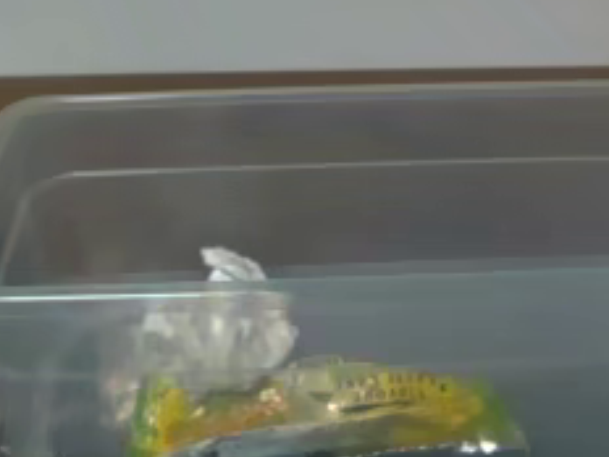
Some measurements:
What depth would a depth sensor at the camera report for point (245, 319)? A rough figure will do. 25 cm.
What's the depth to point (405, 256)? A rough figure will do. 39 cm.
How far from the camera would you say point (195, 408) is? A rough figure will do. 29 cm.
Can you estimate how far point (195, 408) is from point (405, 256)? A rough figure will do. 14 cm.
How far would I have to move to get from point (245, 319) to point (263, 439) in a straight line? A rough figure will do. 5 cm.
